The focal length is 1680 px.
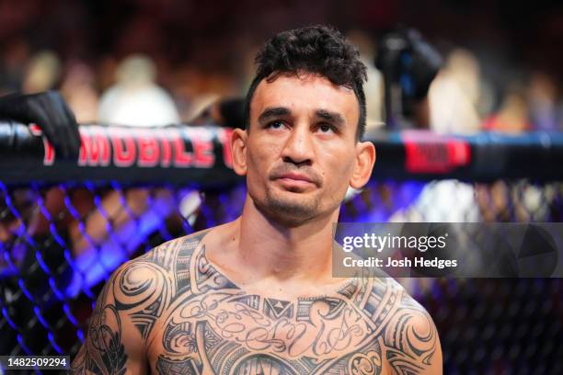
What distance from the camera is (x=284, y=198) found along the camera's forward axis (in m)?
3.16

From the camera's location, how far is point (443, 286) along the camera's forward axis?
4924 mm

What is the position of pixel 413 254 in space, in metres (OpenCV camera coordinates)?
(0.31, 0.16, 3.91)

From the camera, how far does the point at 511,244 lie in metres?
4.18

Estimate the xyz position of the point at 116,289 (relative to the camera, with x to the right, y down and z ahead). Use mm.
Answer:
(-320, 197, 3252)

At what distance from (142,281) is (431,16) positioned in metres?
10.4

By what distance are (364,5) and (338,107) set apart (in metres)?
9.52

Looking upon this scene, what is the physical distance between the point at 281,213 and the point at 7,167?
0.53 meters

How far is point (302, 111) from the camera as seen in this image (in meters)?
3.19

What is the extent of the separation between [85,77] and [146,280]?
20.3 ft

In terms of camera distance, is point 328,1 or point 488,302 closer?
point 488,302

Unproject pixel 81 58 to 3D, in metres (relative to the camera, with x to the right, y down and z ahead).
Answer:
(-1.18, -0.76, 9.85)

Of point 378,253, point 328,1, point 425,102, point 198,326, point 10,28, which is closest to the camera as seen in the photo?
point 198,326

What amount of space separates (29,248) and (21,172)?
566 millimetres

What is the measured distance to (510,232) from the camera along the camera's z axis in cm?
422

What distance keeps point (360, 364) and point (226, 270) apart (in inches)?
13.4

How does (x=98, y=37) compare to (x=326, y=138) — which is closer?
(x=326, y=138)

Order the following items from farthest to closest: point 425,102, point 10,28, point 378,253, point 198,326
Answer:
point 10,28 → point 425,102 → point 378,253 → point 198,326

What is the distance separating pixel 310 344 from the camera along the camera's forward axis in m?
3.27

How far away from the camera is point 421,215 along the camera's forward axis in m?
4.73

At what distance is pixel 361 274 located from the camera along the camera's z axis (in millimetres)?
3547

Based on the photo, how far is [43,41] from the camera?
31.8 feet

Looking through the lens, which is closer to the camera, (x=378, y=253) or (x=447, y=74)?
(x=378, y=253)
